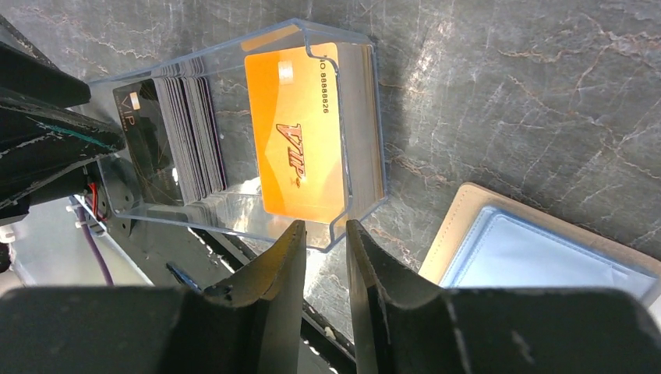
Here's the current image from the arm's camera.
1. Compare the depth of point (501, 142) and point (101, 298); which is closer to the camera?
point (101, 298)
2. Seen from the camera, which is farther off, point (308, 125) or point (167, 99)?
point (167, 99)
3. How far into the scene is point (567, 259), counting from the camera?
roughly 5.6in
